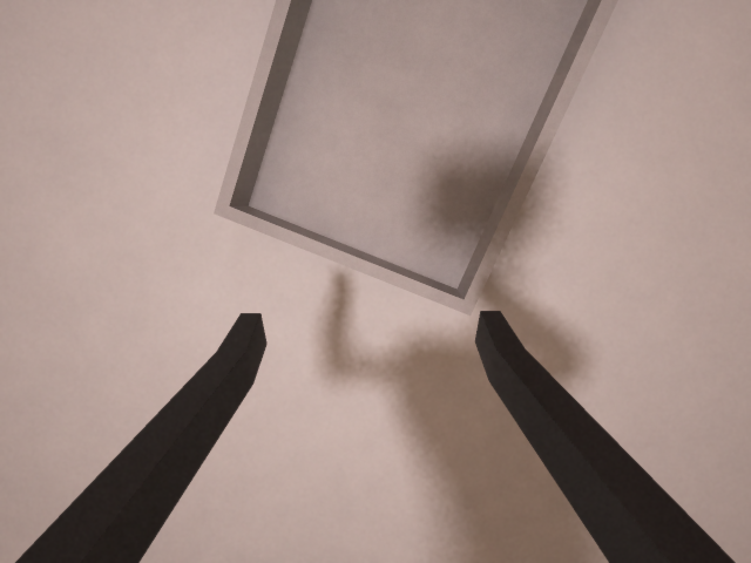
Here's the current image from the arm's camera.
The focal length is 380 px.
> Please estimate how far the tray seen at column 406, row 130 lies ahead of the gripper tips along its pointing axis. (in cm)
14.5 cm
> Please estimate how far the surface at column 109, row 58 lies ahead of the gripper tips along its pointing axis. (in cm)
17.9 cm
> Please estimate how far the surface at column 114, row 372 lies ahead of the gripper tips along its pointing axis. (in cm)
10.5 cm
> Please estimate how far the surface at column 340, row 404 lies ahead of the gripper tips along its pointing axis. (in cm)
8.4 cm
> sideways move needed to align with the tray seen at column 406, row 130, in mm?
Right by 23 mm
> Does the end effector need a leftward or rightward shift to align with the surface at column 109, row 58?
Left
